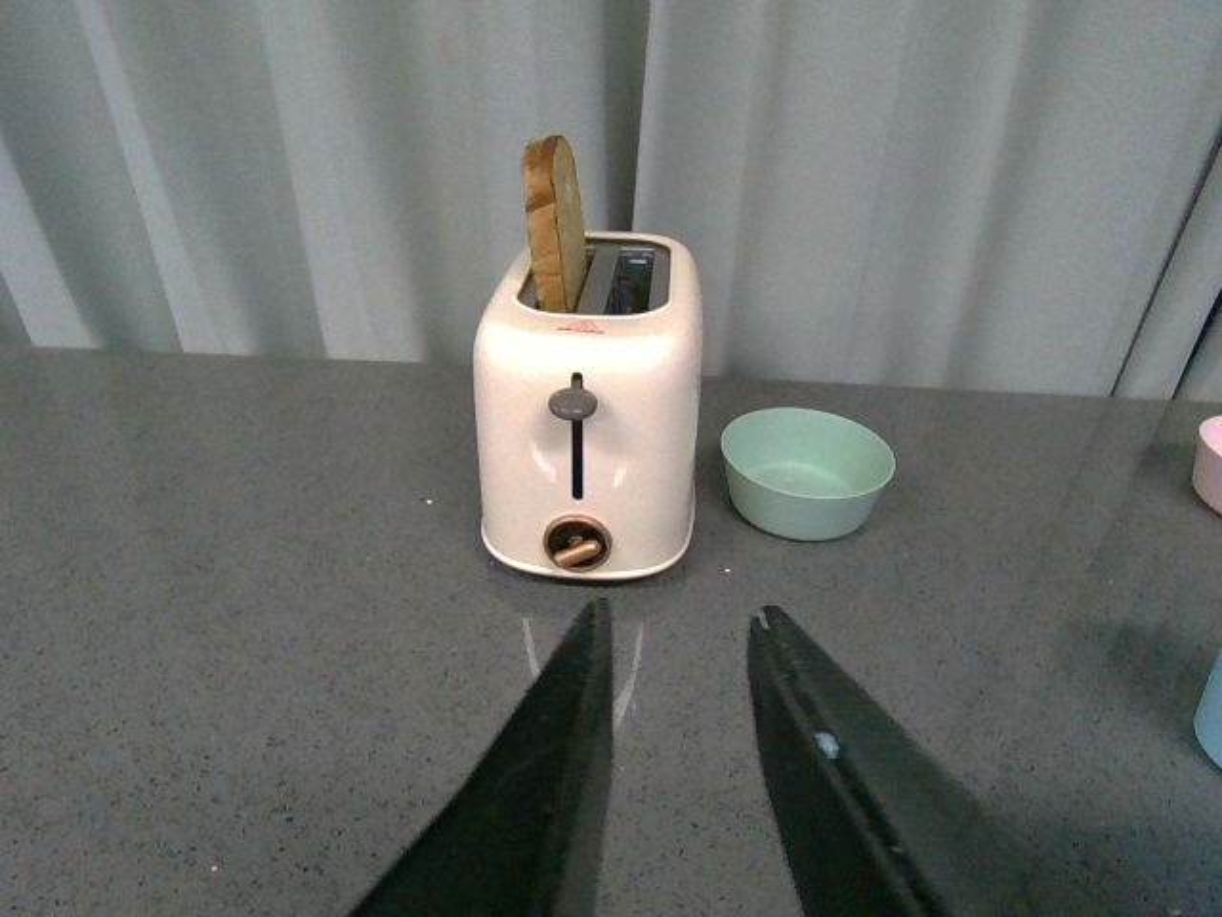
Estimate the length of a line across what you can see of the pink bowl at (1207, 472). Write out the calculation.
Real size ≈ 6.6 cm
Edges: (1206, 419), (1206, 503)
Apparent size = 503 - 419 = 84 px
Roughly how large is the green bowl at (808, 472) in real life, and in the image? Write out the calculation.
Real size ≈ 11.3 cm
Edges: (728, 473), (892, 473)
Apparent size = 892 - 728 = 164 px
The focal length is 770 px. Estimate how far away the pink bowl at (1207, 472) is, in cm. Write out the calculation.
Distance from the camera = focal length × real size / apparent size = 770 × 6.6 / 84 = 60.5 cm
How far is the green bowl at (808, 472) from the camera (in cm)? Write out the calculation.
Distance from the camera = focal length × real size / apparent size = 770 × 11.3 / 164 = 53.1 cm
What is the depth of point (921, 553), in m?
0.51
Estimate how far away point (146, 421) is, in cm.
66.0
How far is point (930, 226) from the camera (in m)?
0.66
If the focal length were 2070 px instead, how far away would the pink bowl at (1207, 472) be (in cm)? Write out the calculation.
Distance from the camera = focal length × real size / apparent size = 2070 × 6.6 / 84 = 162.6 cm
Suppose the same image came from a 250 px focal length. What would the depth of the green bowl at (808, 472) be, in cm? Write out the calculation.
Distance from the camera = focal length × real size / apparent size = 250 × 11.3 / 164 = 17.2 cm
